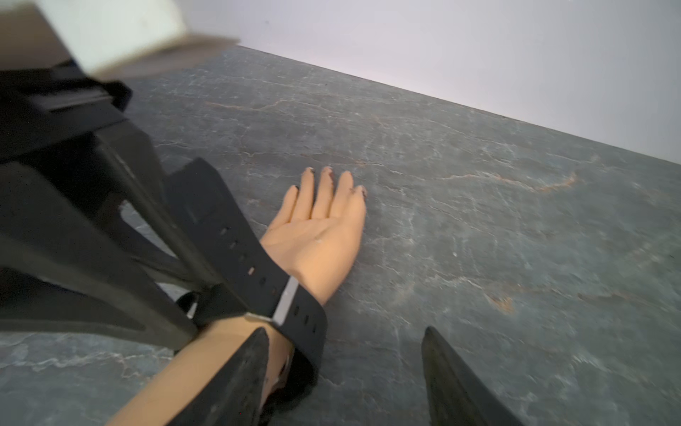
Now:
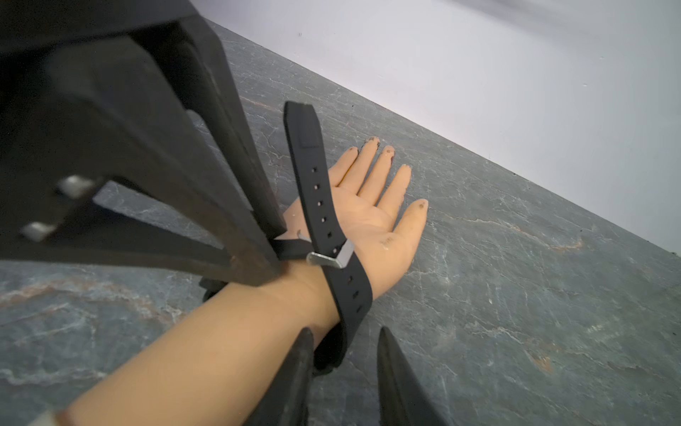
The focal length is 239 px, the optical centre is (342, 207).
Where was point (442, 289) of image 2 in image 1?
[405, 250]
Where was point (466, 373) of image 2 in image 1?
[420, 321]
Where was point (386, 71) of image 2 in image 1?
[356, 40]
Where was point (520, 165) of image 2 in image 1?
[510, 106]
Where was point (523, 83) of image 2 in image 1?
[498, 17]
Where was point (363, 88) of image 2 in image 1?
[337, 63]
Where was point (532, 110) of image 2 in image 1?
[513, 44]
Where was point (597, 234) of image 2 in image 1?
[597, 164]
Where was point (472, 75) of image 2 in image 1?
[442, 21]
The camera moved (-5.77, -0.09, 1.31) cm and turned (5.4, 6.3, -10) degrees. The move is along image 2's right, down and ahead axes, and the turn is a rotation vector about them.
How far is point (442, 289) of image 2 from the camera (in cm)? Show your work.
Match in image 1: (405, 250)
Lens distortion: small
With the camera's turn undone = (405, 250) rotated by (-5.4, -6.3, 10) degrees = (368, 281)
Shift in x = 368 - 442 = -74 px
Pixels from centre = 368 - 342 = 26 px
Depth = (focal length · move right - pixels from centre · move ahead) / shift = (239 · (-5.77) - 26 · 1.31) / (-74) = (-1379.03 - 34.06) / (-74) = -1413.09 / (-74) = 19.1 cm
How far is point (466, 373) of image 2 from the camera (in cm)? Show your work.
Match in image 1: (420, 321)
Lens distortion: small, but non-square pixels can throw off triangulation
Estimated depth ≈ 15.3 cm
